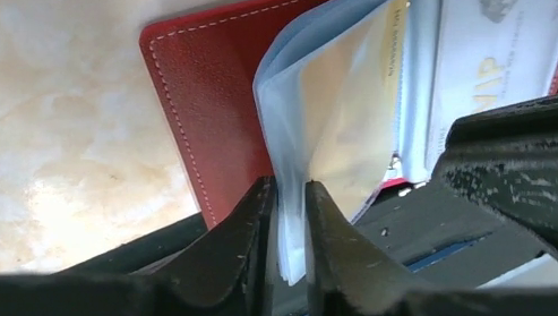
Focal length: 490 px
What depth would a depth sensor at the camera report for pixel (386, 151)? (Unit: inches) 7.4 inches
What depth would a depth sensor at the camera report for pixel (474, 271)? (Unit: inches) 11.3 inches
What depth would a depth sensor at the camera report for pixel (535, 219)? (Unit: inches) 4.9 inches
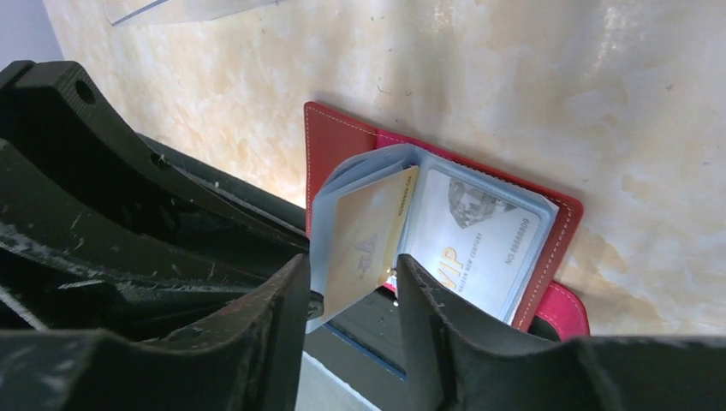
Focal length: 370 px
What depth would a depth sensor at the camera report for pixel (602, 128)? (Unit: inches) 5.1 inches
What depth would a depth sensor at the camera report for pixel (666, 180)? (Unit: inches) 4.8 inches
What depth would a depth sensor at the camera report for pixel (583, 186)? (Unit: inches) 5.5 inches
